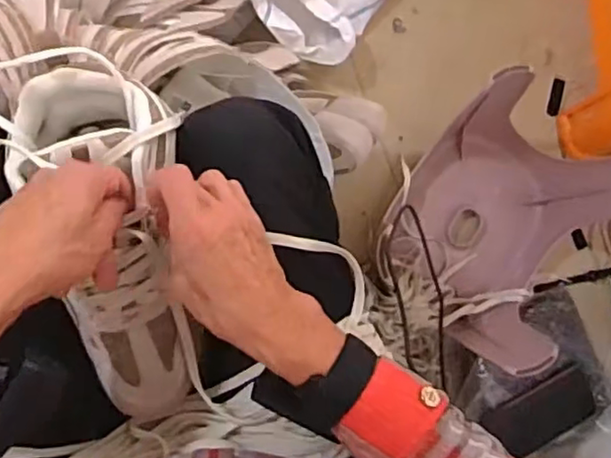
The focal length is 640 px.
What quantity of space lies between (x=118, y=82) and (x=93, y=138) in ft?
0.17

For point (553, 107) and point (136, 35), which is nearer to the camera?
point (136, 35)

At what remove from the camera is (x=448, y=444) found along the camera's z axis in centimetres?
37.6

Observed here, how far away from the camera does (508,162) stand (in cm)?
95.4

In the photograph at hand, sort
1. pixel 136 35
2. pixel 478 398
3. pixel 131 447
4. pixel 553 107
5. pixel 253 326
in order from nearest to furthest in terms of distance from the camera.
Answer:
pixel 253 326
pixel 131 447
pixel 136 35
pixel 478 398
pixel 553 107

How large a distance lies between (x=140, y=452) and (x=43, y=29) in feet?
1.22

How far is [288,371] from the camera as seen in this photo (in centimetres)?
38.0

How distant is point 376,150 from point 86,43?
18.12 inches

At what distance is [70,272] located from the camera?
359 mm

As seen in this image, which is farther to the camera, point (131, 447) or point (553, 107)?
point (553, 107)

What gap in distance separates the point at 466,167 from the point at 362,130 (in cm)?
28.0

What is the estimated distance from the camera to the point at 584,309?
0.96 m

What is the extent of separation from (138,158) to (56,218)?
0.09 m

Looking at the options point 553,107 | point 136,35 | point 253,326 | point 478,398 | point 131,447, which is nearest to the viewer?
point 253,326

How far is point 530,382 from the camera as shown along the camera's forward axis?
0.89 m

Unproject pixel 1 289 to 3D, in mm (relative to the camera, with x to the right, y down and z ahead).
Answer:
(-157, 31, 329)

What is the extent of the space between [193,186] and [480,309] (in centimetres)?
60.8

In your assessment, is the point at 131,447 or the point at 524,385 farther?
the point at 524,385

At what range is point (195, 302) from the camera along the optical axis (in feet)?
1.24

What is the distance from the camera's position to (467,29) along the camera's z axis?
963 millimetres

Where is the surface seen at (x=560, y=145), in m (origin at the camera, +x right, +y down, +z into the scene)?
(0.390, -0.128, 0.977)

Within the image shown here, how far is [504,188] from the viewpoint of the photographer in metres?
0.98

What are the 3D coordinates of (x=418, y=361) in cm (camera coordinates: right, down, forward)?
(16.1, 18.9, 91.1)
